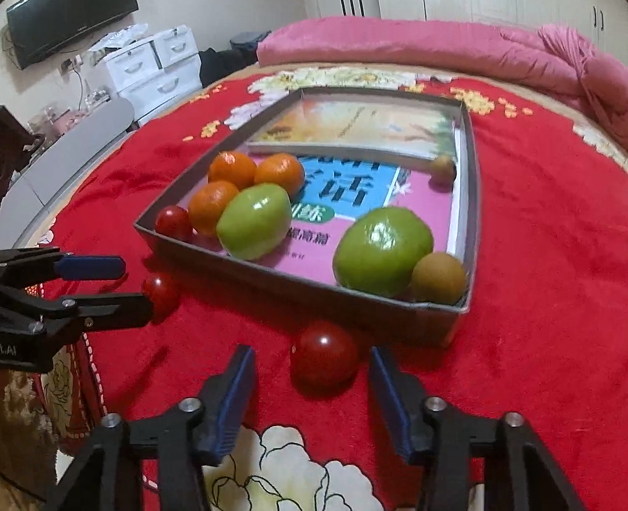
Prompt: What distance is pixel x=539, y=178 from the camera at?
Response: around 19 centimetres

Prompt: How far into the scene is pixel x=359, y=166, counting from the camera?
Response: around 23 centimetres

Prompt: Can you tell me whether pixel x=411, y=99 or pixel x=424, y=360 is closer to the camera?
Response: pixel x=424, y=360

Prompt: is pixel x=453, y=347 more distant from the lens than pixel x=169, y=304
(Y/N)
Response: N

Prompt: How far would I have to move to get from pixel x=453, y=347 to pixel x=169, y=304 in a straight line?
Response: around 17 centimetres

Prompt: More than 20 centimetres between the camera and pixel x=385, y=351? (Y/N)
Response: N

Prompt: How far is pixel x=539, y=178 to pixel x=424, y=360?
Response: around 21 centimetres

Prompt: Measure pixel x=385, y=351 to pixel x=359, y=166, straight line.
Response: around 17 centimetres

